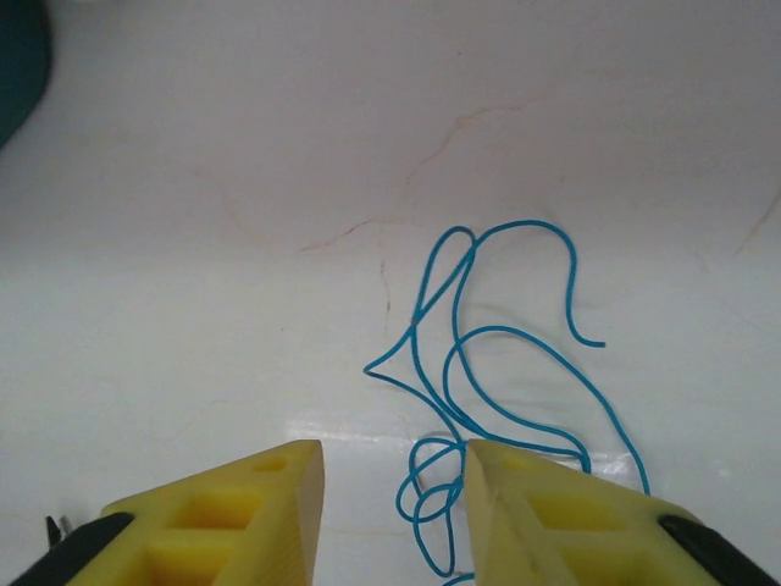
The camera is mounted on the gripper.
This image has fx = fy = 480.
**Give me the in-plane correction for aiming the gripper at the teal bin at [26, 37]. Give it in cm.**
Left by 17 centimetres, up by 8 centimetres

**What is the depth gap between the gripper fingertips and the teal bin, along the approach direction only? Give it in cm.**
About 17 centimetres

